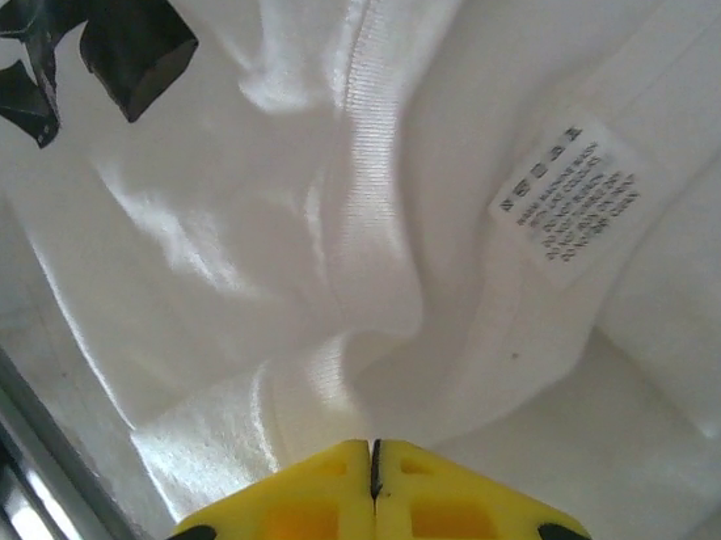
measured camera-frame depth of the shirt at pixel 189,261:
15.0 centimeters.
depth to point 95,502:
22.7 centimeters.
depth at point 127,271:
16.7 centimeters.
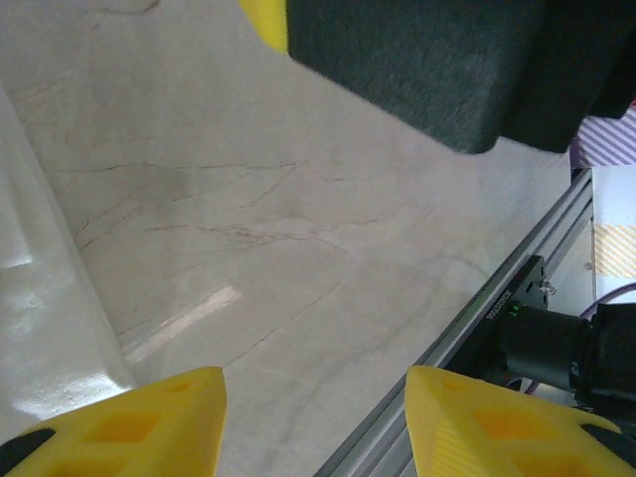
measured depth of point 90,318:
13.1 centimeters.
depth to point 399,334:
25.6 centimeters.
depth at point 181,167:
14.8 centimeters.
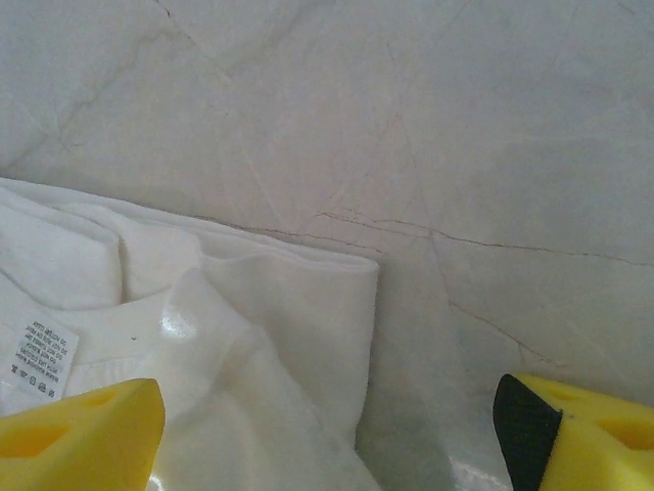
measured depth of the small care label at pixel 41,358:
14.3 centimeters.
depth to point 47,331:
14.3 centimeters.
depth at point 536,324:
8.8 centimeters.
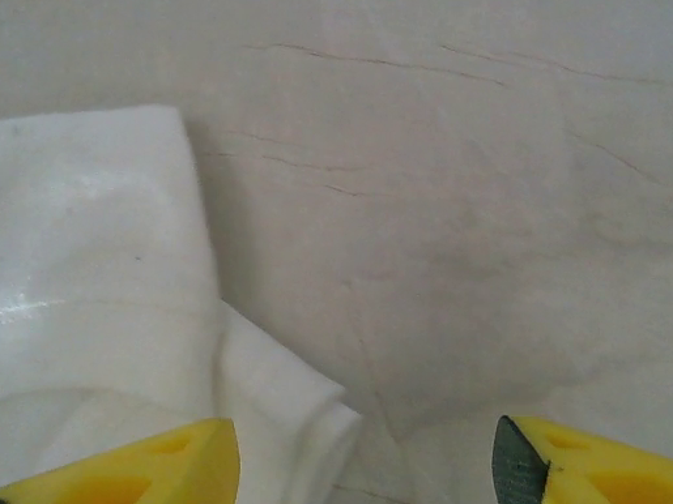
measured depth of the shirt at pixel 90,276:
13.1 centimeters.
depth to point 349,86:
13.8 centimeters.
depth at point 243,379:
12.6 centimeters.
